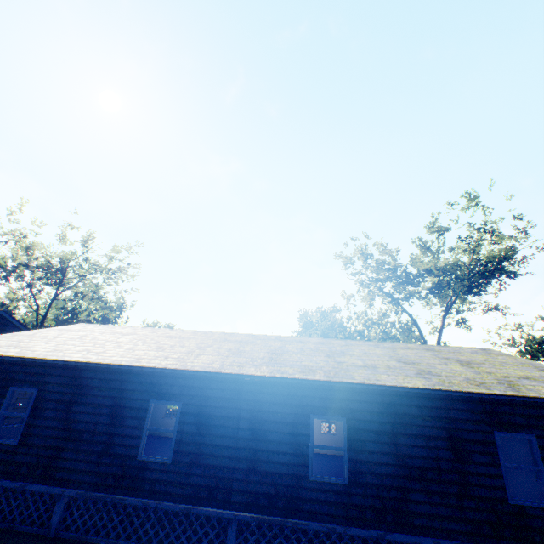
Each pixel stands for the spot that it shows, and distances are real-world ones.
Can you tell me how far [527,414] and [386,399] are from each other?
3787 mm

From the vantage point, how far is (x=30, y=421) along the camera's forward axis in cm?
868

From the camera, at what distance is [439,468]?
23.9 ft

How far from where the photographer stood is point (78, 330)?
13.2 meters

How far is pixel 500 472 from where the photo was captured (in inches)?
281

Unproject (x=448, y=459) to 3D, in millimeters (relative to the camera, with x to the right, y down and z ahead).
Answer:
(4762, 5060, 7344)

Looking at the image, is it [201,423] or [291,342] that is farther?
[291,342]

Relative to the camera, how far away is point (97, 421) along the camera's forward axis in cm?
851

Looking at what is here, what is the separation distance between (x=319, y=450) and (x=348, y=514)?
10.0 meters

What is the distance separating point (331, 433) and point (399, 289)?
19.0 m

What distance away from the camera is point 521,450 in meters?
10.1

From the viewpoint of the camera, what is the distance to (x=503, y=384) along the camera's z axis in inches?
293

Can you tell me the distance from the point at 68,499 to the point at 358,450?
848 cm

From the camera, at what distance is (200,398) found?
27.9 feet

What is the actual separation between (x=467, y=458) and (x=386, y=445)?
210 cm

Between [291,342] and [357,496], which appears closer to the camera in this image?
[357,496]

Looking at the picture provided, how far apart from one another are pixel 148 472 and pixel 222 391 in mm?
2929

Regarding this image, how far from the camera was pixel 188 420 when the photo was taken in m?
8.29

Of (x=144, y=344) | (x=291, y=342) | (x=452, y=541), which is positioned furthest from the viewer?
(x=291, y=342)

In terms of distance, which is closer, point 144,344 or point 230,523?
point 230,523

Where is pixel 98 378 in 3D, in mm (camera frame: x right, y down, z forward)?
(-5772, 3542, 9031)

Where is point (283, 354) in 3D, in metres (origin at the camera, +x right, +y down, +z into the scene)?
(0.42, 3.00, 9.84)

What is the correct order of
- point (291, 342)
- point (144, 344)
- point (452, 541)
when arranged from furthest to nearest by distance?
1. point (291, 342)
2. point (144, 344)
3. point (452, 541)
